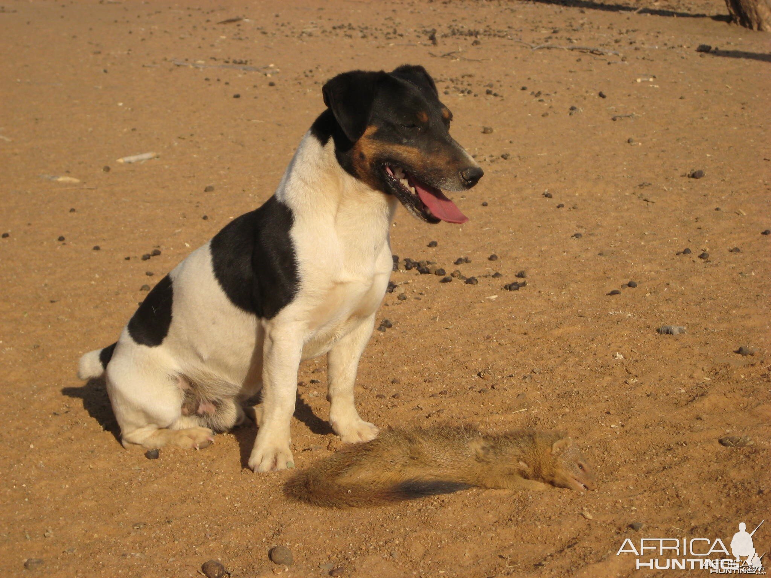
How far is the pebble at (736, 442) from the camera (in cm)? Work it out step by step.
Opposite edges: (719, 442), (753, 441)
True size ≈ 18.7 cm
Size in the image = √((753 − 719)² + (442 − 441)²) = 34 px
Focal length ≈ 760 px
Distance from the camera = focal length × true size ÷ size in the image = 760 × 18.7 ÷ 34 = 418.0 cm
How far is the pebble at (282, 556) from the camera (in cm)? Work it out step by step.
Opposite edges: (268, 555), (292, 555)
True size ≈ 11.5 cm
Size in the image = 292 − 268 = 24 px
Distance from the camera = focal length × true size ÷ size in the image = 760 × 11.5 ÷ 24 = 364.2 cm
